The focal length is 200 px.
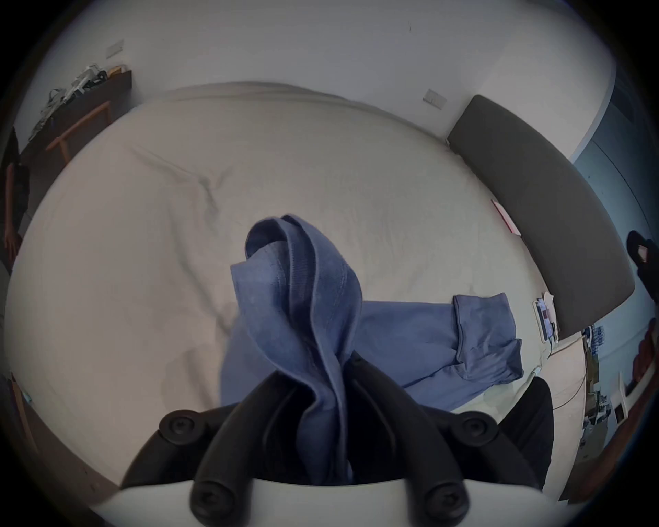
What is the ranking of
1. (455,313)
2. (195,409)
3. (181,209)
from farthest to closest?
(455,313) → (181,209) → (195,409)

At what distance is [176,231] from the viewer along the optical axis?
0.211 meters

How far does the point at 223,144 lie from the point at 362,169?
12.86 inches

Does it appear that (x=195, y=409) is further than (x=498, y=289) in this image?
No

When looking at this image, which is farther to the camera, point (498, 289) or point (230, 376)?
point (498, 289)

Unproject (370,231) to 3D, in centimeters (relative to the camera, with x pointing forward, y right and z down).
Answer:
(31.2, 6.6, -5.4)

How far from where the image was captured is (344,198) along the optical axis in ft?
1.115

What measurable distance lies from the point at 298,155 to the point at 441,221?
36.0cm

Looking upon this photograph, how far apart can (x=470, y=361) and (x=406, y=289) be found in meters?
0.155

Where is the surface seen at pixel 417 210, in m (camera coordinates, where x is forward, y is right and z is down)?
(0.399, 0.197, -0.122)

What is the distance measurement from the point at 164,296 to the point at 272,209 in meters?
0.191

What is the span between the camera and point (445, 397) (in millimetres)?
186

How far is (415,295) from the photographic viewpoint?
0.271 meters

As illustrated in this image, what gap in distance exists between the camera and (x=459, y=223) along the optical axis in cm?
44.1

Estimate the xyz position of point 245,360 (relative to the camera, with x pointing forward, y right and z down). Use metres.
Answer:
(0.167, -0.084, 0.096)

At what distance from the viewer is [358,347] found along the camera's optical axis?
0.203m

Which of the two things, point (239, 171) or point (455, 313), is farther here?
point (239, 171)

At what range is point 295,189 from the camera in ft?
1.031

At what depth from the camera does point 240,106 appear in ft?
1.598

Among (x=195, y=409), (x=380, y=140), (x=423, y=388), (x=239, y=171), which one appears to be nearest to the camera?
(x=195, y=409)

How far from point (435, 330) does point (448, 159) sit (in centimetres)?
96.9

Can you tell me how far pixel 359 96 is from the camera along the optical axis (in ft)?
2.957

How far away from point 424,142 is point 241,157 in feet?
3.042
